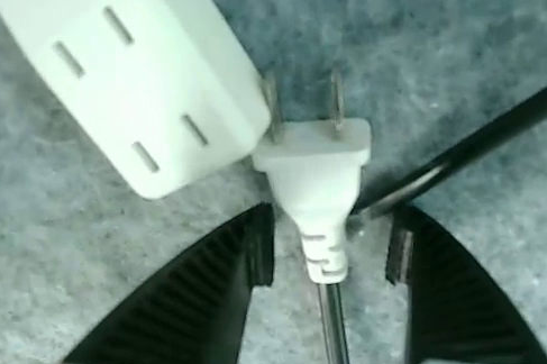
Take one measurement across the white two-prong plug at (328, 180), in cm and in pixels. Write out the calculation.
Real size ≈ 2.1 cm
Opposite edges: (278, 206), (368, 160)
Apparent size = sqrt((368 - 278)^2 + (206 - 160)^2) = 101 px
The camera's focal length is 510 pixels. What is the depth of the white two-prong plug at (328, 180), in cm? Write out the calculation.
Depth = focal length * real size / apparent size = 510 * 2.1 / 101 = 10.6 cm
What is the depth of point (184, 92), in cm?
8.3
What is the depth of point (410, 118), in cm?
10.1
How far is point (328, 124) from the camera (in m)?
0.104
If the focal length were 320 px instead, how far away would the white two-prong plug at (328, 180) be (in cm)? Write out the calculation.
Depth = focal length * real size / apparent size = 320 * 2.1 / 101 = 6.7 cm
